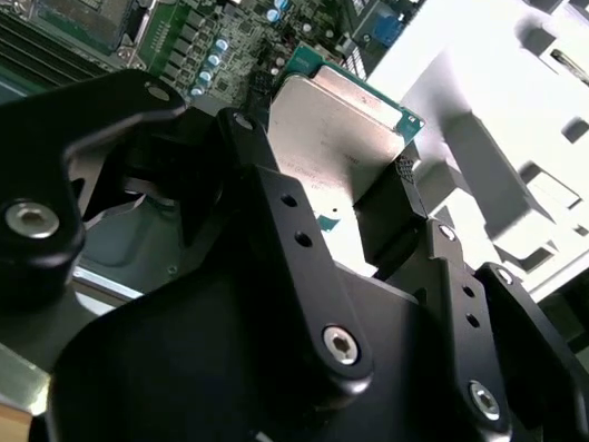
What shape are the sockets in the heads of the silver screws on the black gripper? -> The sockets in the screw heads are hexagonal.
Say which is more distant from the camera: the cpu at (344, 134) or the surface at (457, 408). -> cpu at (344, 134)
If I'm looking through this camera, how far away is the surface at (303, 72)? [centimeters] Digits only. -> 14.5
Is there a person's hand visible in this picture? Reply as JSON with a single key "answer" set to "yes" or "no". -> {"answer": "no"}
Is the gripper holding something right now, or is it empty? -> The gripper is holding something between its fingers.
